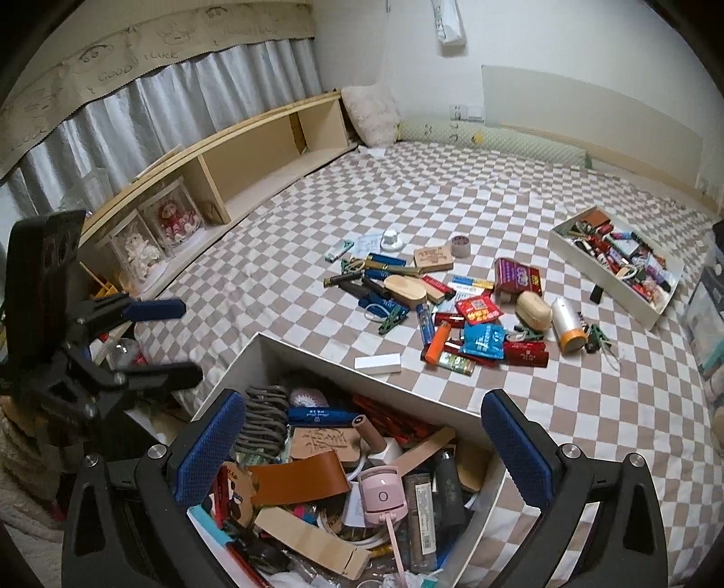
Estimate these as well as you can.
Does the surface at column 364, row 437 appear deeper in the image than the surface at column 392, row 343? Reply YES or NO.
NO

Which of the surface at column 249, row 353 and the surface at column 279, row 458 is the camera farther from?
the surface at column 249, row 353

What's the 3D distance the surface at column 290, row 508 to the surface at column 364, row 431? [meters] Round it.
0.12 metres

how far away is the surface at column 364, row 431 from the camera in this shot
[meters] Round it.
0.26 metres

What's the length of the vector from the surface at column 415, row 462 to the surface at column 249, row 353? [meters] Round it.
0.23 metres

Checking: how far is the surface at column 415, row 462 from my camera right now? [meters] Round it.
0.24 metres

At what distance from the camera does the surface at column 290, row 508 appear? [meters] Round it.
0.23 metres

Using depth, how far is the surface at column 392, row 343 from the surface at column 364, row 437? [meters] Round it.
0.19 metres

